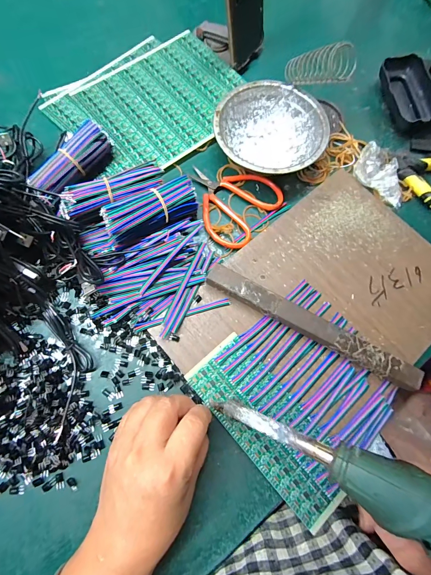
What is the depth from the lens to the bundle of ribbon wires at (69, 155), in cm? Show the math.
Opposite edges: (34, 188), (99, 126)
Real size parallel to the image plane ≈ 10.0 cm
Size in pixels = √((99 − 34)² + (188 − 126)²) = 90 px
Focal length ≈ 290 px
Distance = focal length × real size ÷ size in pixels = 290 × 10.0 ÷ 90 = 32.2 cm
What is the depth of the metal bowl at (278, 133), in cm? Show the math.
Opposite edges: (213, 127), (330, 127)
Real size parallel to the image plane ≈ 13.9 cm
Size in pixels = 330 − 213 = 117 px
Distance = focal length × real size ÷ size in pixels = 290 × 13.9 ÷ 117 = 34.5 cm
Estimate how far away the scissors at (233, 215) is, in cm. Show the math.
Opposite edges: (201, 206), (283, 206)
Real size parallel to the image plane ≈ 9.5 cm
Size in pixels = 283 − 201 = 82 px
Distance = focal length × real size ÷ size in pixels = 290 × 9.5 ÷ 82 = 33.6 cm
